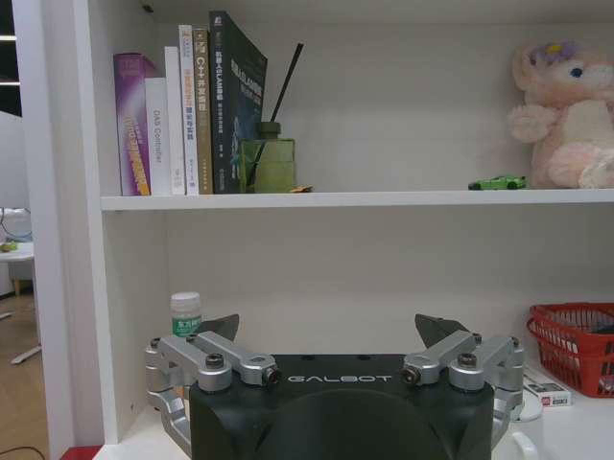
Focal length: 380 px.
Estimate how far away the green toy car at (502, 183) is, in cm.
50.9
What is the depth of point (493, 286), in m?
0.763
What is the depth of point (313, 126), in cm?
72.4
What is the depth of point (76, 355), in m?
0.759
